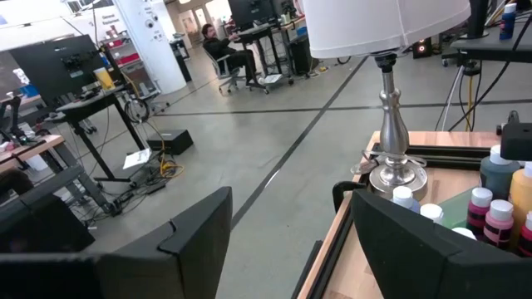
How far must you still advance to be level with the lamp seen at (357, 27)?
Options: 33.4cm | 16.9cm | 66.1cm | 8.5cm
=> 33.4cm
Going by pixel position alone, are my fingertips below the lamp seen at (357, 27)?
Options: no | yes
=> yes
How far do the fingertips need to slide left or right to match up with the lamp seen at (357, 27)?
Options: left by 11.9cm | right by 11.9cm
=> right by 11.9cm
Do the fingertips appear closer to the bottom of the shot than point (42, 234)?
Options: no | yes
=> no
